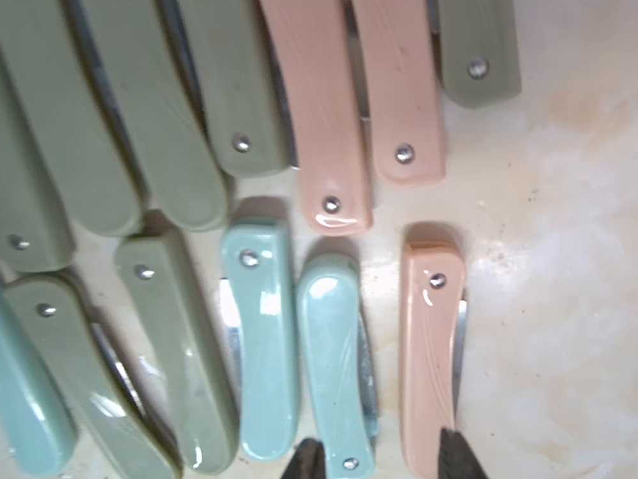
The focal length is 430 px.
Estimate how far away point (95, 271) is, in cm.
15.6
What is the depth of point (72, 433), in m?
0.179
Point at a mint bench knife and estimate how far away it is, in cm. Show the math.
Position in the image: (333, 365)
Endpoints: (305, 373), (372, 363)
Apparent size = sqrt((372 - 305)^2 + (373 - 363)^2) = 68 px
Real size ≈ 2.5 cm
Distance = focal length * real size / apparent size = 430 * 2.5 / 68 = 15.8 cm
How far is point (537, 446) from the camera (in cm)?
18.9
